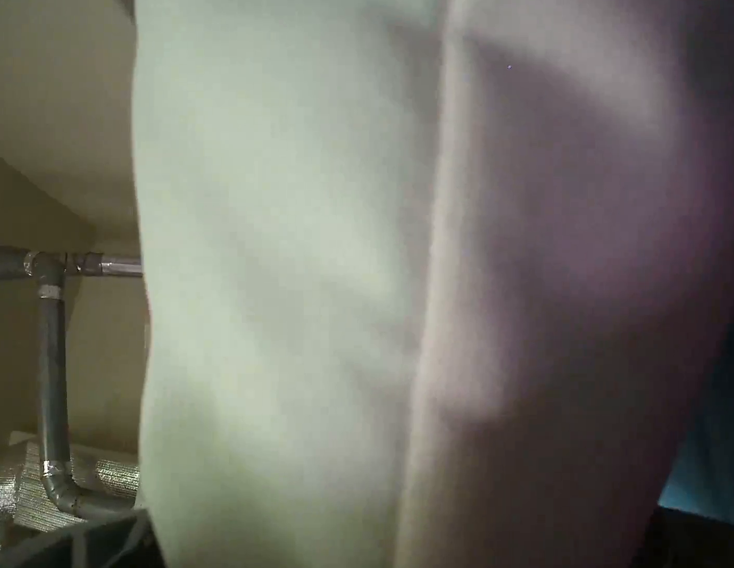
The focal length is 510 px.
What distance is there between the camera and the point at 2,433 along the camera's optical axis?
7.175 ft

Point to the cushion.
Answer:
(394, 280)

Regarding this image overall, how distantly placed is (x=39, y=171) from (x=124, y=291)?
0.690 m

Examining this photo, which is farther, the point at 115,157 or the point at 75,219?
the point at 75,219

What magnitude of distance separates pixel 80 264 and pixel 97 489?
916 millimetres

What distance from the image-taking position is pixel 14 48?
5.071ft

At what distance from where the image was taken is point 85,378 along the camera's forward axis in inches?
98.00

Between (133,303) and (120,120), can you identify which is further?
(133,303)

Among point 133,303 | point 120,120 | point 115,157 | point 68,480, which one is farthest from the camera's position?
point 133,303

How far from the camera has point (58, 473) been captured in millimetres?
1641

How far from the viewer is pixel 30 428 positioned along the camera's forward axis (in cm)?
234.0

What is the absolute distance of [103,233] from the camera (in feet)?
9.398

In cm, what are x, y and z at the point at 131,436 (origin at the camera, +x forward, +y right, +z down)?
(236.0, -114.5, 71.3)

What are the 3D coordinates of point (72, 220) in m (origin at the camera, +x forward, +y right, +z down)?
(2.641, -1.535, -0.351)

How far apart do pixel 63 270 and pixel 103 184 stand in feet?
1.904

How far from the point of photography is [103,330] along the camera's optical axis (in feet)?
8.392

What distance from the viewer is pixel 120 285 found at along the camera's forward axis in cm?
263.0

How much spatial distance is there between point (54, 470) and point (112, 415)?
780mm
